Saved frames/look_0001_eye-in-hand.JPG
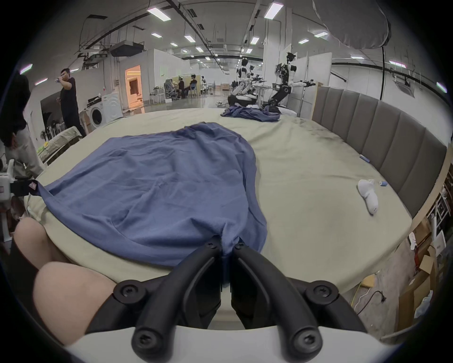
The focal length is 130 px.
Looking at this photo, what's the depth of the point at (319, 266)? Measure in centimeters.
Approx. 14 cm.
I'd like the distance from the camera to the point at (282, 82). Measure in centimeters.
Approx. 201 cm.
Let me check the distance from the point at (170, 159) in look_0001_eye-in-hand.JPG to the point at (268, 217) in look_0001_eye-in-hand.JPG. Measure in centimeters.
Approx. 26 cm.
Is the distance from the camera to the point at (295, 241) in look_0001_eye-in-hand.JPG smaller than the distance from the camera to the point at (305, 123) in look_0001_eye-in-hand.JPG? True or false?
True.
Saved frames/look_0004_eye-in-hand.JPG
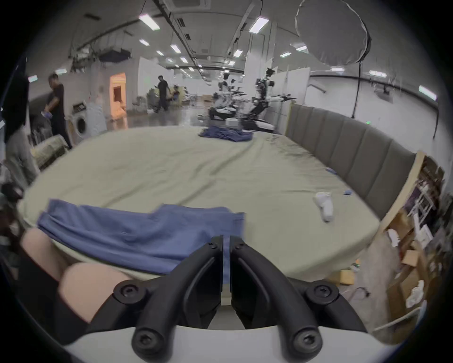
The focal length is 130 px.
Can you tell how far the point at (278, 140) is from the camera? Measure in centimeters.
Approx. 103 cm.
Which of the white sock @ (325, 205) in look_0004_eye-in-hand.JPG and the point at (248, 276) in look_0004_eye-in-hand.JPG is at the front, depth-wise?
The point at (248, 276) in look_0004_eye-in-hand.JPG.
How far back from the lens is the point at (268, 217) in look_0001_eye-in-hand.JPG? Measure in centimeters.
Approx. 21 cm.
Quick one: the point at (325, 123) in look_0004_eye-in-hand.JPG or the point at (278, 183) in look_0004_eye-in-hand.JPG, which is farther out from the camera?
The point at (325, 123) in look_0004_eye-in-hand.JPG.
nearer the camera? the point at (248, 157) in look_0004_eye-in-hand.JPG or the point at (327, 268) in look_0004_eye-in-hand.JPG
The point at (327, 268) in look_0004_eye-in-hand.JPG.
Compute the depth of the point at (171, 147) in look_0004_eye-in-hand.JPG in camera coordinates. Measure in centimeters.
Approx. 69 cm.
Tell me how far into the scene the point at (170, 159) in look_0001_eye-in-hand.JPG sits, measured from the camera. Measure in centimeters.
Approx. 31 cm.
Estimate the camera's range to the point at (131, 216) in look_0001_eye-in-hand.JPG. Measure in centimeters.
Approx. 18 cm.
